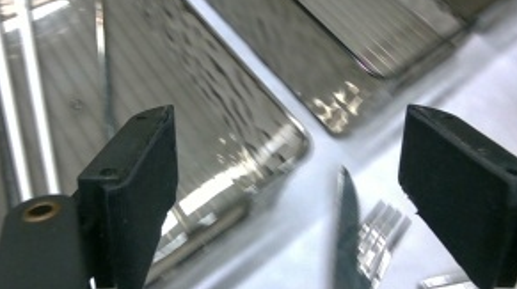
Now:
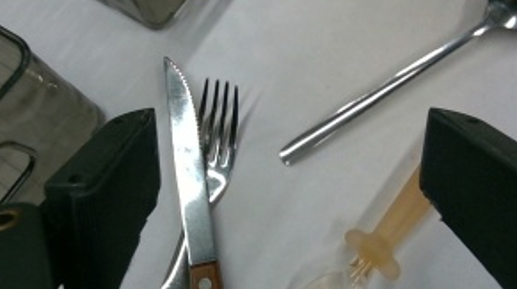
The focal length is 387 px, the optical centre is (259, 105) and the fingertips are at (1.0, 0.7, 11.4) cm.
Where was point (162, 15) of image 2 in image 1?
[348, 130]
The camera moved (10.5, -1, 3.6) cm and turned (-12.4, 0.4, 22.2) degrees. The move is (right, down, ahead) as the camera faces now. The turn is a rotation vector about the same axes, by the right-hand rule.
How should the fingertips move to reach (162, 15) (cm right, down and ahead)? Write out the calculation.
Same point in image 1: (348, 130)
Lens distortion: small
Without the rotation = (348, 130) rotated by (12.4, -0.4, -22.2) degrees = (333, 12)
Disparity in x = 333 - 162 = 171 px
Pixels from centre = 333 - 259 = 74 px
Depth = (focal length × move right - pixels from centre × move ahead) / disparity = (387 × 10.5 - 74 × 3.6) / 171 = (4063.5 - 266.4) / 171 = 3797.1 / 171 = 22.2 cm
Right of the camera = (x - centre x) × depth / focal length = (162 - 259) × 22.2 / 387 = -5.6 cm
Down from the camera = (y - centre y) × depth / focal length = (15 - 105) × 22.2 / 387 = -5.2 cm
Offset = (right, down, depth) - fingertips = (-5.6, -5.2, 22.2) - (1.0, 0.7, 11.4) = (-6.6, -5.9, 10.8) cm
Would closing now pinch that exact spot? no
